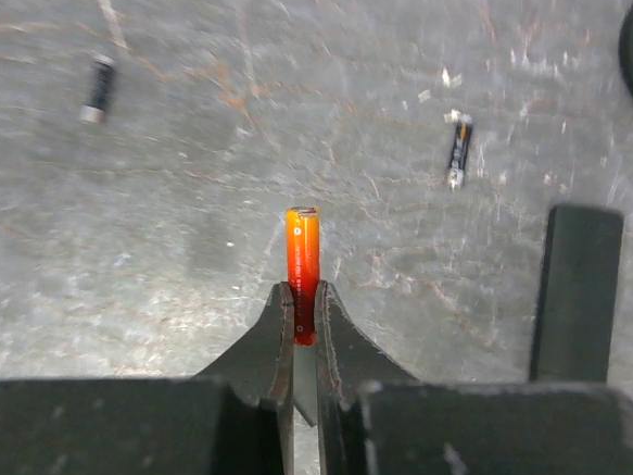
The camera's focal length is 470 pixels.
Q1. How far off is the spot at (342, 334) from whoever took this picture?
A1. 10.0 cm

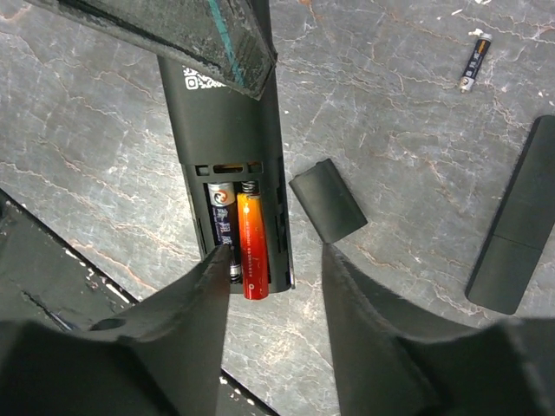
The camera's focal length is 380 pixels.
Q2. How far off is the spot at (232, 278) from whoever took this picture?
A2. 15.3 cm

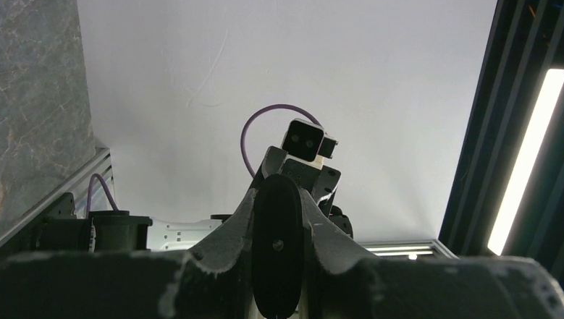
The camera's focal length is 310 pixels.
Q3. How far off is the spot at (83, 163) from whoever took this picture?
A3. 60.8 cm

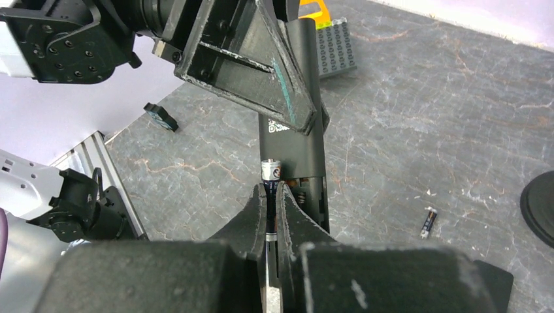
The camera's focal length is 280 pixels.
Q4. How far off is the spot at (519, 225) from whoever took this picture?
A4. 34.2 cm

